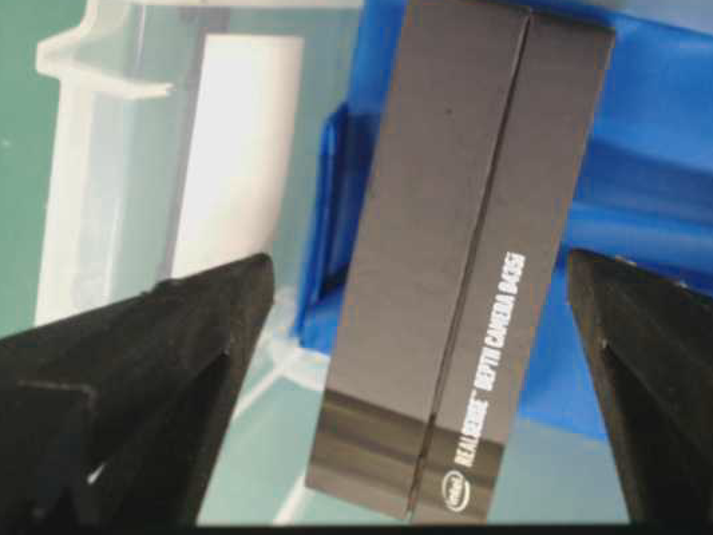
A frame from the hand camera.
how big is the black box lengthwise
(Unit: cm)
~13.9 cm
Wider than 3 cm? I mean the black box.
yes
What's the distance from my viewpoint to the black box? (Unit: cm)
~21.0 cm
